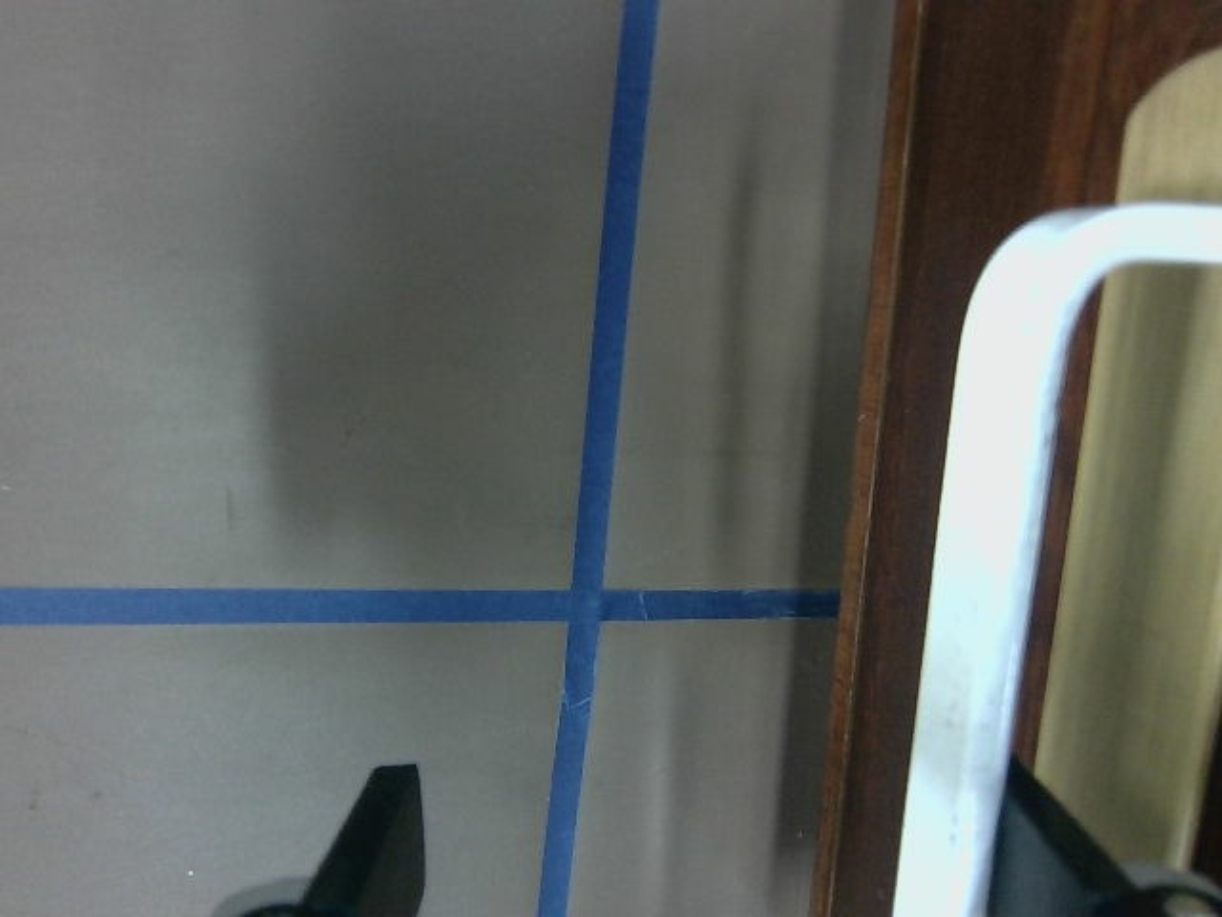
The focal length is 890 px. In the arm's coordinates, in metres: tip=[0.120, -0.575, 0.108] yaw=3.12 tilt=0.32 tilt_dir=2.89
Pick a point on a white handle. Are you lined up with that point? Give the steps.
White handle: pixel (1037, 281)
Going straight down, the gripper lands at: (544, 589)
Offset right in the image ≈ 0.053 m
Offset up in the image ≈ 0.087 m
Image right, in the arm's axes = (cos(yaw), sin(yaw)) = (cos(3.12), sin(3.12)) = (-1.000, 0.022)
Image up, in the arm's axes = (-sin(yaw), cos(yaw)) = (-0.022, -1.000)
Move = offset right × image right + offset up × image up = 0.053 × (-1.000, 0.022) + 0.087 × (-0.022, -1.000) = (-0.055, -0.086) m
New position = tip + move = (0.120, -0.575) + (-0.055, -0.086) = (0.065, -0.661) m
Length of the move = √((-0.055)² + (-0.086)²) = 0.102 m
Lined up (within 0.02 m)? 0.102 ≥ 0.02, so no
